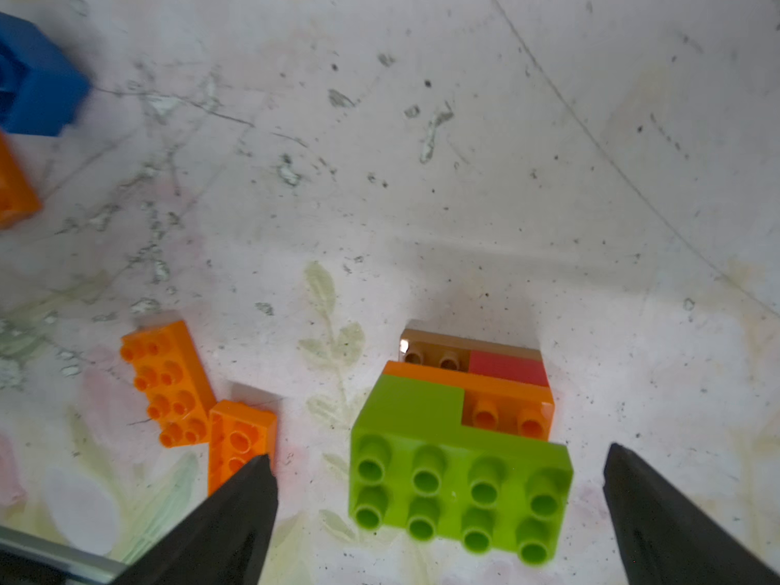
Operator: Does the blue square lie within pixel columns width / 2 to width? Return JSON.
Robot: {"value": "no"}
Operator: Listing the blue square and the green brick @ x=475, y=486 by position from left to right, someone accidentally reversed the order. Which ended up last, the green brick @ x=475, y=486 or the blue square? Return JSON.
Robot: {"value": "the blue square"}
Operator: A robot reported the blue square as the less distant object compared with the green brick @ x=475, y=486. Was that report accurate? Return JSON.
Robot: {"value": "no"}
